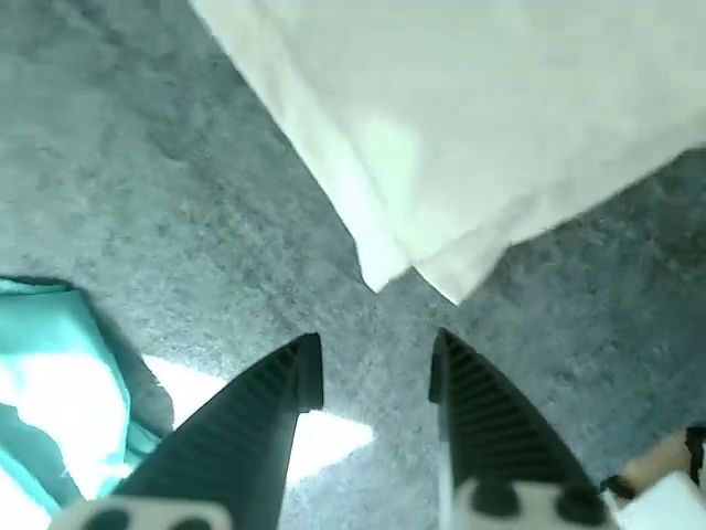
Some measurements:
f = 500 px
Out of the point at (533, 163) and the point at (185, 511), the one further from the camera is the point at (533, 163).
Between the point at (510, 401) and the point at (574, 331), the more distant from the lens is the point at (574, 331).
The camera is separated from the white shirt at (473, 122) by 0.187 m.
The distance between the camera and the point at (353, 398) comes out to 0.233 m.
